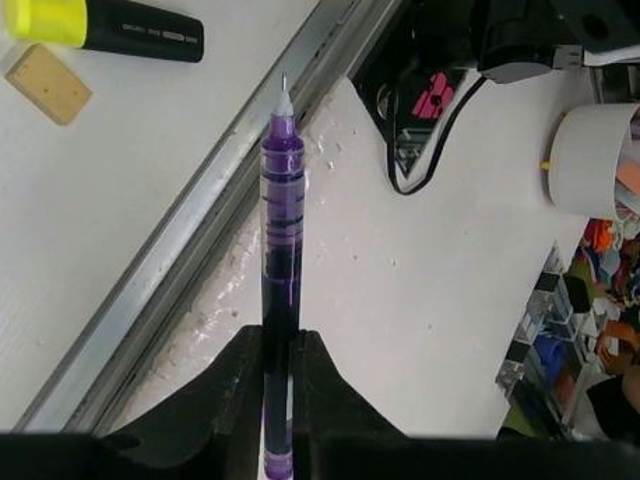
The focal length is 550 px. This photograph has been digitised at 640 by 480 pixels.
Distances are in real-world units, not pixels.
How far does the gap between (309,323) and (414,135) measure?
0.652 feet

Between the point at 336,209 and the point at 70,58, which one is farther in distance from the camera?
the point at 336,209

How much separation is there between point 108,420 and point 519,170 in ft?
1.86

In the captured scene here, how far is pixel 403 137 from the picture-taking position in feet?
1.62

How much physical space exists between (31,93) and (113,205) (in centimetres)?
7.2

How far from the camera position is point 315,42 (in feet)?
1.32

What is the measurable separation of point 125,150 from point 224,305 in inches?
4.85

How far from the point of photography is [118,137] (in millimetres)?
298

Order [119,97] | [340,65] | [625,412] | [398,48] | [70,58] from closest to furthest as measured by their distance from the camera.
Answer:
1. [70,58]
2. [119,97]
3. [340,65]
4. [398,48]
5. [625,412]

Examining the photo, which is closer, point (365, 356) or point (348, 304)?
point (348, 304)

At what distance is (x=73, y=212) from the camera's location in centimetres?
28.5

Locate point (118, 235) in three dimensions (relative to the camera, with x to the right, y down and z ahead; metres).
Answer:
(-0.115, -0.002, 0.306)

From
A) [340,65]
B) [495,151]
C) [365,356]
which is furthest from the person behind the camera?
[495,151]

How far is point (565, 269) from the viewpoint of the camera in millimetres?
902

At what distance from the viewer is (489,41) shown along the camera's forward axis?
41.0 centimetres

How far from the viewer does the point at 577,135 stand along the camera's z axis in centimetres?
72.3

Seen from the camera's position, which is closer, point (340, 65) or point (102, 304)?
point (102, 304)

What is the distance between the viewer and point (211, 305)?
0.36 m

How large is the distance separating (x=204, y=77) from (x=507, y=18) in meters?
0.22

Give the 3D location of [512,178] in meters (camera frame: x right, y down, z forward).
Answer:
(0.235, -0.074, 0.686)

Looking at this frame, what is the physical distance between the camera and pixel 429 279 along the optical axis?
57.4cm

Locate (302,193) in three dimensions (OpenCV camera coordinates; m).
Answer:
(-0.004, -0.010, 0.120)

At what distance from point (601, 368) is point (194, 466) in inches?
48.19
